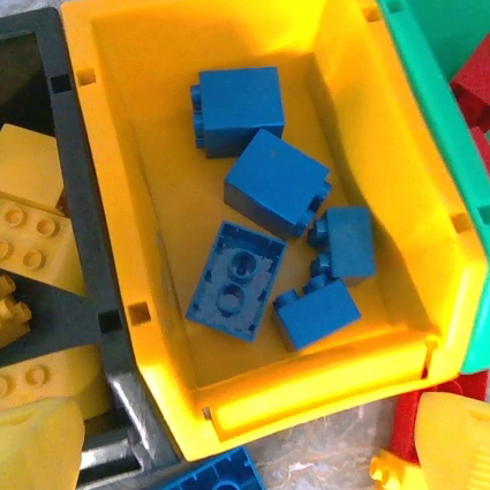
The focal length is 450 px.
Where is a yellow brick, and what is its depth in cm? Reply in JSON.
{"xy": [29, 241], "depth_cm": 20.7}
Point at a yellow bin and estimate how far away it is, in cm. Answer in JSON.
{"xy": [141, 43], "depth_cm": 18.9}
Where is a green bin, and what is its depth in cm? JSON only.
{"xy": [441, 14], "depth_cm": 22.6}
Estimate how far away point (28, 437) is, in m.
0.07
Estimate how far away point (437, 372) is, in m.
0.18
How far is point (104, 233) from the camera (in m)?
0.15
